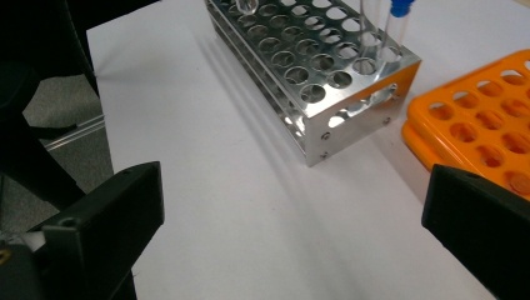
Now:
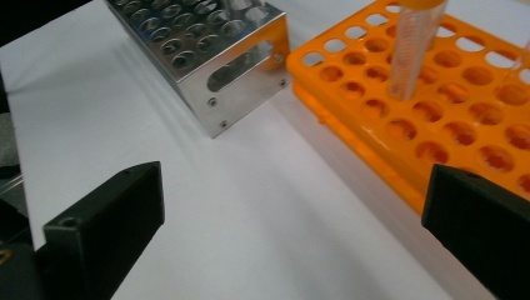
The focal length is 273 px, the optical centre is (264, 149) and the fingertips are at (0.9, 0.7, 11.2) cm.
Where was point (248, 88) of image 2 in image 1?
[357, 123]
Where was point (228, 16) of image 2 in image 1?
[356, 52]
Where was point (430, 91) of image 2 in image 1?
out of view
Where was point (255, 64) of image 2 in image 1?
[374, 103]
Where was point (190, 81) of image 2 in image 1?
[318, 118]
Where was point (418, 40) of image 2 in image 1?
out of view
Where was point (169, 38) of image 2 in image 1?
[293, 64]
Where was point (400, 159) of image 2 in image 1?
out of view
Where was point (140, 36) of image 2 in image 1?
[260, 57]
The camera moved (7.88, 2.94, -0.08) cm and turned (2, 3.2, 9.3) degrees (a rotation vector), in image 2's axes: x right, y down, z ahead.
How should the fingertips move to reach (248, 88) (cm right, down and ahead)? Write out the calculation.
In image 1: (357, 123)
Lens distortion: small
With the camera's turn undone = (357, 123) rotated by (-2, -3.2, -9.3) degrees = (336, 120)
Disparity in x = 336 - 248 = 88 px
Pixels from centre = 336 - 264 = 72 px
Depth = (focal length * move right - pixels from centre * move ahead) / disparity = (273 * 7.88 - 72 * (-0.08)) / 88 = (2151.24 - (-5.76)) / 88 = 2157 / 88 = 24.5 cm
Right of the camera = (x - centre x) * depth / focal length = (248 - 264) * 24.5 / 273 = -1.4 cm
Down from the camera = (y - centre y) * depth / focal length = (88 - 149) * 24.5 / 273 = -5.5 cm
From the fingertips = (right, down, depth) - fingertips = (-1.4, -5.5, 24.5) - (0.9, 0.7, 11.2) = (-2.3, -6.2, 13.3) cm
Between the fingers? no
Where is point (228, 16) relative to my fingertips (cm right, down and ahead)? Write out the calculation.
In image 1: (356, 52)
Lens distortion: small
With the camera's turn undone = (356, 52) rotated by (-2, -3.2, -9.3) degrees = (323, 52)
Disparity in x = 323 - 228 = 95 px
Pixels from centre = 323 - 264 = 59 px
Depth = (focal length * move right - pixels from centre * move ahead) / disparity = (273 * 7.88 - 59 * (-0.08)) / 95 = (2151.24 - (-4.72)) / 95 = 2155.96 / 95 = 22.7 cm
Right of the camera: about -3.1 cm
Down from the camera: about -11.1 cm
From the fingertips = (right, down, depth) - fingertips = (-3.1, -11.1, 22.7) - (0.9, 0.7, 11.2) = (-4.0, -11.8, 11.5) cm
Between the fingers? no
